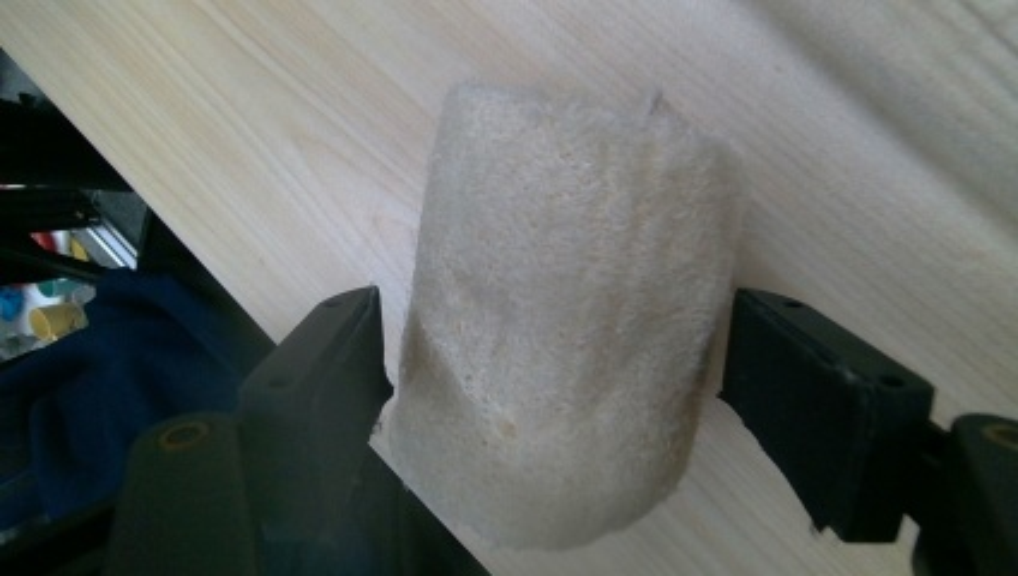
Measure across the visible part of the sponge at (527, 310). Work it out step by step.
Physical span ≈ 4.8 cm
Edges: (413, 288), (710, 346)
Span in the image = √((710 - 413)² + (346 - 288)²) = 303 px
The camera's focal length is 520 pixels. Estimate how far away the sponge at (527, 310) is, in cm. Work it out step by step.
Distance from the camera = focal length × physical span / span in the image = 520 × 4.8 / 303 = 8.2 cm
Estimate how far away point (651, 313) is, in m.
0.076
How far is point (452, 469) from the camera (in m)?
0.084
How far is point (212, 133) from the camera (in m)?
0.188
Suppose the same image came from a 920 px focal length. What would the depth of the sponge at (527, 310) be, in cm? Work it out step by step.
Distance from the camera = focal length × physical span / span in the image = 920 × 4.8 / 303 = 14.6 cm
